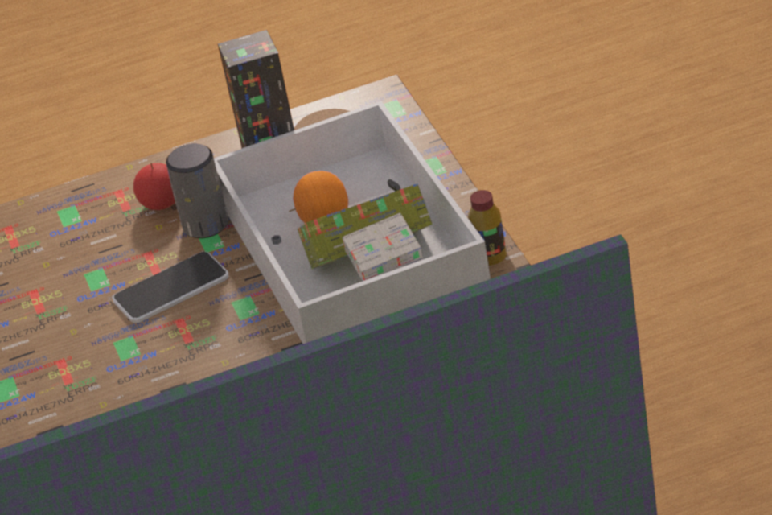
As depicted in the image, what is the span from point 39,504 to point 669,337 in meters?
1.699

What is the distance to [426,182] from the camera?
3.214 meters

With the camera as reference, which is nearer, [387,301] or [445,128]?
[387,301]

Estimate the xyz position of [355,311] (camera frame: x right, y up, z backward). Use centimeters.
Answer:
(-3.9, -7.0, -303.6)

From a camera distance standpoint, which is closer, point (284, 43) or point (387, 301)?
point (387, 301)

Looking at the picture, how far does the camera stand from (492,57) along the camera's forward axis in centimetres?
483.0

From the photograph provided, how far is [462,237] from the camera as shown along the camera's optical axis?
3124 mm

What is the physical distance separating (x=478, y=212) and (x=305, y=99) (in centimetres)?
176.8

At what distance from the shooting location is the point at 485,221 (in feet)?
10.129

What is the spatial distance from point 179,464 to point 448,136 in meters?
2.072

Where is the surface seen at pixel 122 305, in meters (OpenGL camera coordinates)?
(-0.356, -0.065, -3.168)

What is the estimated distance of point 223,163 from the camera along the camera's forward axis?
3.293m

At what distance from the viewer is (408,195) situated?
312.7 cm

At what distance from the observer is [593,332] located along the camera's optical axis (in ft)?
9.024

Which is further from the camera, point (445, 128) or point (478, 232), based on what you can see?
point (445, 128)

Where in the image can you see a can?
[197,191]

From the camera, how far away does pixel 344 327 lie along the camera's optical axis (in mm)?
3043

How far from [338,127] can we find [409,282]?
0.375 m
